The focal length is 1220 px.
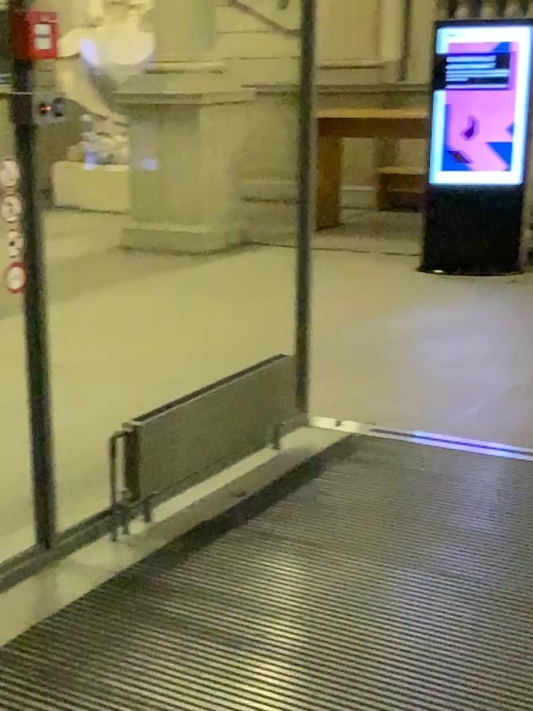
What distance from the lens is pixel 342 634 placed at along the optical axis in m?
3.49

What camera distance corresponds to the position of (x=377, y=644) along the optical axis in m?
3.42

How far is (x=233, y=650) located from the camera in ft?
11.1

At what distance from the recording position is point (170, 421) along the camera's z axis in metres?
4.49

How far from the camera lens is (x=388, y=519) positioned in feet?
14.3

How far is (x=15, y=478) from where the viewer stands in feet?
15.3

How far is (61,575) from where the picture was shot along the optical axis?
384 centimetres
